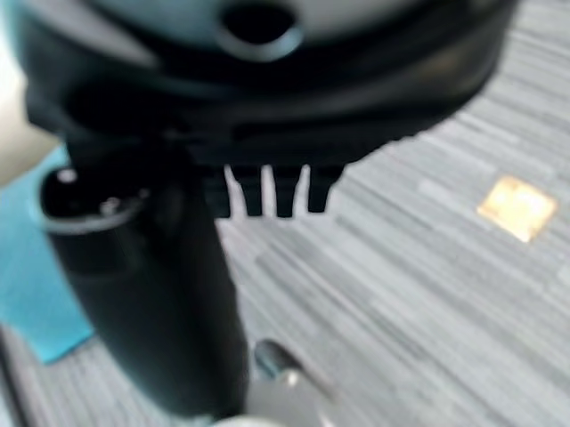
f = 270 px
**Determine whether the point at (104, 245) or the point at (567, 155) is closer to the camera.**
point at (104, 245)

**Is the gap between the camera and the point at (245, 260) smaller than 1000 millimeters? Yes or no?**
Yes

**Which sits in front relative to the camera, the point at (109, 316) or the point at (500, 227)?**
point at (109, 316)

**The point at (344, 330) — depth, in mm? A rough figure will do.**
536

